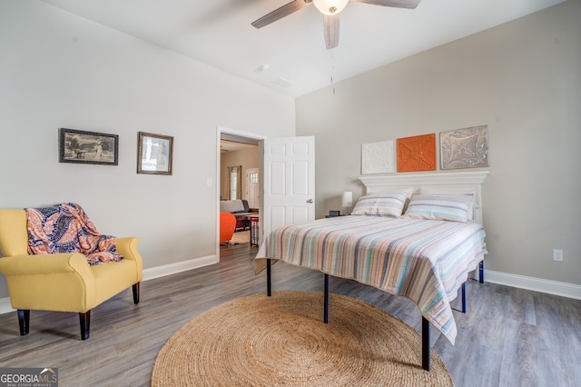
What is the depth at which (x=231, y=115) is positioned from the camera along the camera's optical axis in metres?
3.97

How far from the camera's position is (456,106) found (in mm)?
3148

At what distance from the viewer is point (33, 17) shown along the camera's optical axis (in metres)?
2.37

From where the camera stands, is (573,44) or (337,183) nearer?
(573,44)

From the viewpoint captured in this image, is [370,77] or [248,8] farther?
[370,77]

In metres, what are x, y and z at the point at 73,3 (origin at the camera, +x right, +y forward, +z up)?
(-2.16, 2.45, 1.89)

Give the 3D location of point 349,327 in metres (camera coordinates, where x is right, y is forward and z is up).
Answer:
(0.46, 1.92, -1.05)

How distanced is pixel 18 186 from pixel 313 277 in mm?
3139

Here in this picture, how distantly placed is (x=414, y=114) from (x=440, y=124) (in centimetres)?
39

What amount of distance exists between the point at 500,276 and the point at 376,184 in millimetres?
1835

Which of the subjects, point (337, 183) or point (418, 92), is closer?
point (418, 92)

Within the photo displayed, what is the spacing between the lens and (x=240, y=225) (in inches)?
269

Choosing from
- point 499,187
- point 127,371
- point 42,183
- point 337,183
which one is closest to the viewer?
point 127,371

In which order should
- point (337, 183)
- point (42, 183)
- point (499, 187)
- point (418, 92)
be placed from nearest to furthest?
point (42, 183), point (499, 187), point (418, 92), point (337, 183)

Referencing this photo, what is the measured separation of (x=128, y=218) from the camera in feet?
9.59

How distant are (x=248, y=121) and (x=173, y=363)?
11.6 ft

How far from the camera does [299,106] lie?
16.5 ft

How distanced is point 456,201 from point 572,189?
100 centimetres

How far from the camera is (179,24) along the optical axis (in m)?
2.78

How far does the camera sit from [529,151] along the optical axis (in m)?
2.67

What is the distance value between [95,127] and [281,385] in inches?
121

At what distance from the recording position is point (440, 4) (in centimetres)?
249

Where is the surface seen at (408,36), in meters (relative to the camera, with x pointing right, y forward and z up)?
(1.47, 3.05, 1.95)
